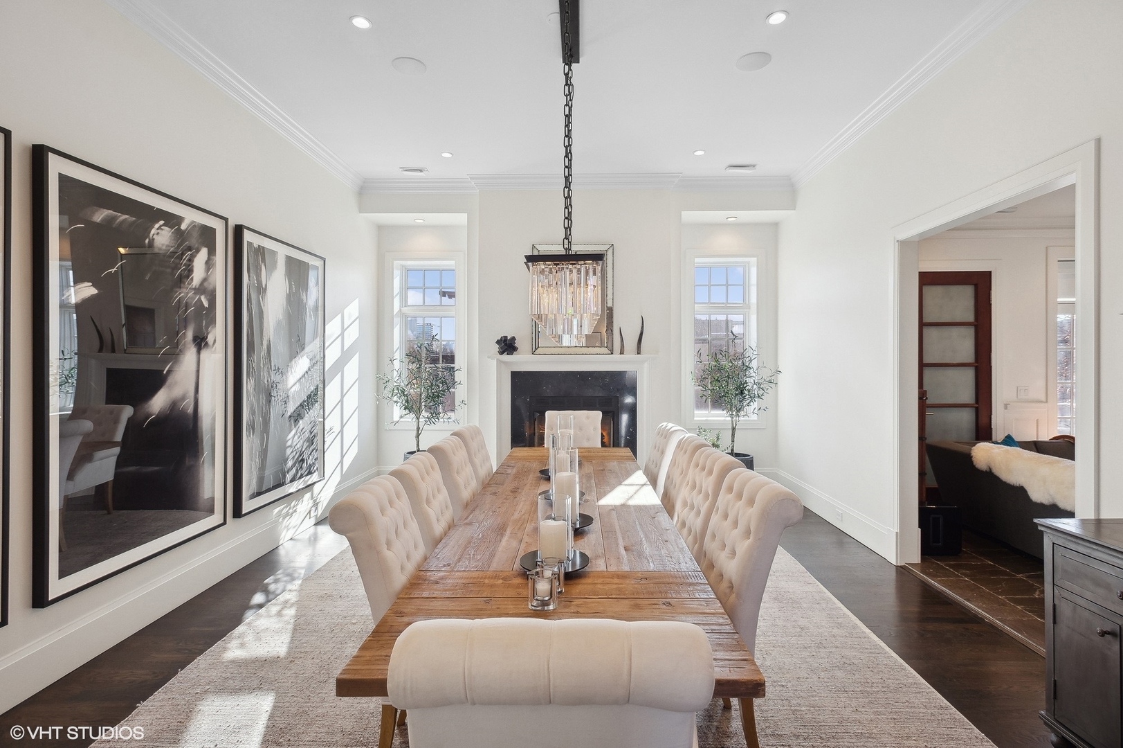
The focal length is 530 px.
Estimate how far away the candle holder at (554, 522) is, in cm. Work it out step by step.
Opposite edges: (552, 491), (554, 559)
Physical size ≈ 24.9 cm
Size in pixels = sqrt((554 - 552)^2 + (559 - 491)^2) = 68 px
Distance from the camera = focal length * physical size / size in pixels = 530 * 24.9 / 68 = 194.1 cm
